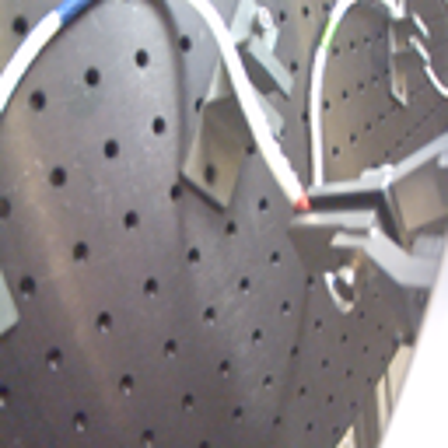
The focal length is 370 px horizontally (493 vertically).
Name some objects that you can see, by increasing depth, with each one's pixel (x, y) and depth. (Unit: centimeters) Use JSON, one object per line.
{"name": "white cable", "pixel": [40, 36], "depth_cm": 12.3}
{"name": "gray metal bracket", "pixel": [211, 162], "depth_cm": 17.6}
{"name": "white cable", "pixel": [316, 99], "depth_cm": 22.2}
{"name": "gray metal bracket", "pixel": [407, 36], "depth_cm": 29.4}

